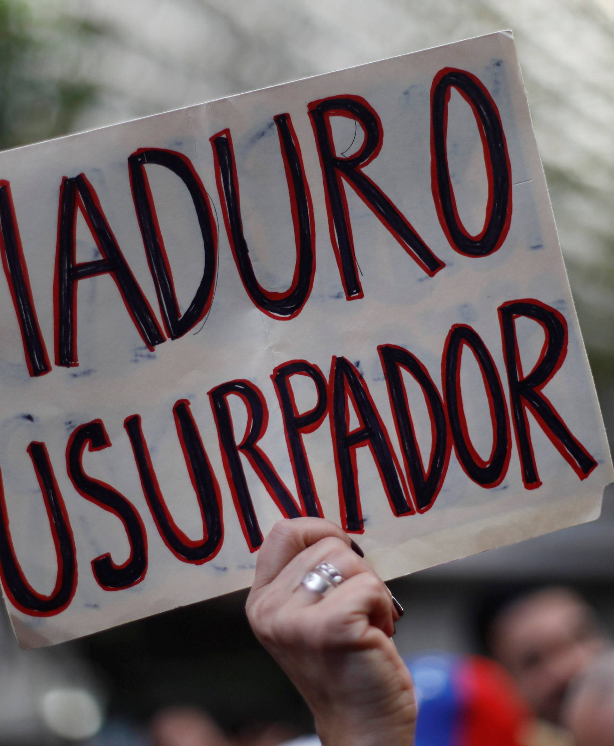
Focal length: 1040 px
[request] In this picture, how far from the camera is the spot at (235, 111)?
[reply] 0.568 metres.
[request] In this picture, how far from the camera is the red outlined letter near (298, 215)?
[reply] 0.574 metres.
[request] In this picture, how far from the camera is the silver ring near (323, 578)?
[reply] 0.512 metres.
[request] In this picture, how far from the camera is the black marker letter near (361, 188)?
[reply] 0.578 metres.
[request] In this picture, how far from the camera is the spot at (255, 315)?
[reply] 0.573 metres.
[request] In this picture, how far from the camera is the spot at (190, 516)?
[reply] 0.575 metres.
